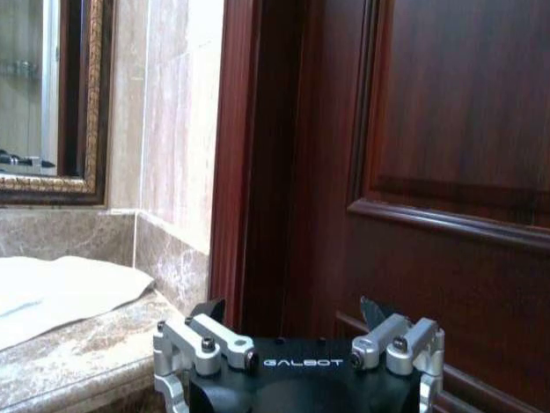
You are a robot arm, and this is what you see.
Q1. What's the 3D distance point (179, 235) to point (20, 351)?
[A] 0.131 m
[B] 0.556 m
[C] 0.270 m
[D] 1.147 m
A1. [C] 0.270 m

Q2. quick q: point (543, 331) farther from cam than point (179, 235)?
[A] Yes
[B] No
A2. [B] No

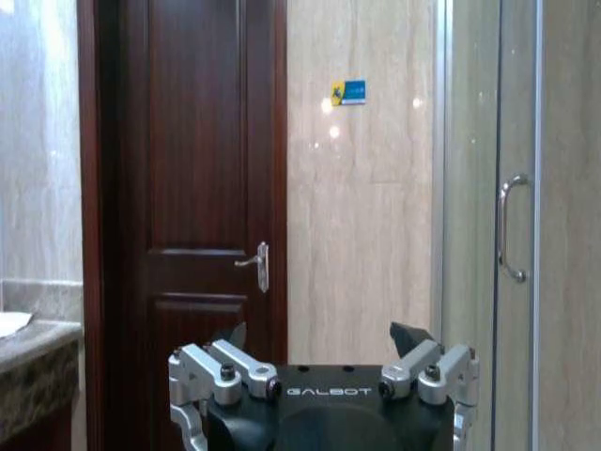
Q3. What's the 3D distance point (519, 386) to point (386, 354)?
[A] 0.477 m
[B] 0.852 m
A3. [A] 0.477 m

Q4. quick q: point (386, 354) farther from cam than point (500, 350)?
[A] Yes
[B] No
A4. [A] Yes

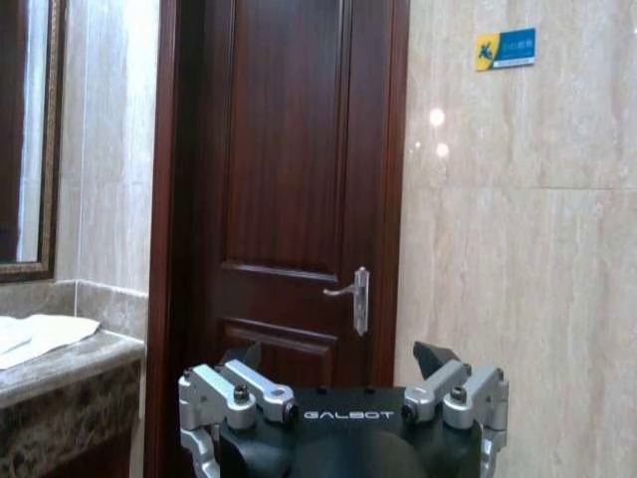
Q5. What's the 3D distance point (58, 154) to point (71, 257)?
[A] 0.076 m
[B] 0.548 m
[C] 0.147 m
[D] 0.284 m
A5. [D] 0.284 m

Q6. quick q: point (71, 257) farther from cam than point (287, 239)?
[A] Yes
[B] No
A6. [A] Yes

